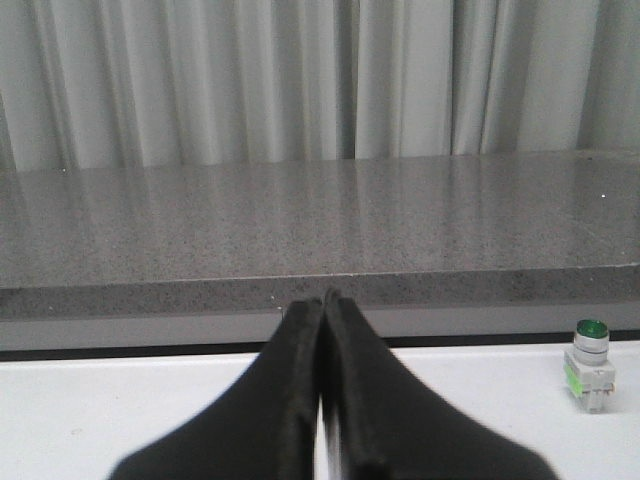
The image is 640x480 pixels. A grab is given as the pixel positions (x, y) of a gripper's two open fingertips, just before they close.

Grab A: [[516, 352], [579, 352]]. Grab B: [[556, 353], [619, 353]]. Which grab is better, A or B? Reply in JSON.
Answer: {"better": "B", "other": "finger_hits_object"}

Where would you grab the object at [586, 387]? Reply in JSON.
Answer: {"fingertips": [[562, 354], [615, 353]]}

